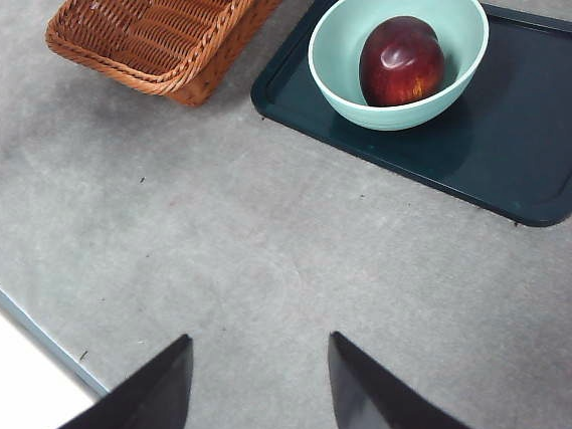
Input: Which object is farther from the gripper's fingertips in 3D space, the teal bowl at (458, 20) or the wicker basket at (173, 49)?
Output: wicker basket
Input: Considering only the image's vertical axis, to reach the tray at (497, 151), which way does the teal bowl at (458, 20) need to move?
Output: down
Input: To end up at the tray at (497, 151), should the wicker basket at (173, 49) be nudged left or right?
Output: right
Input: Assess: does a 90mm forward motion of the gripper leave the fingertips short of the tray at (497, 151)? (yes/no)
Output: yes
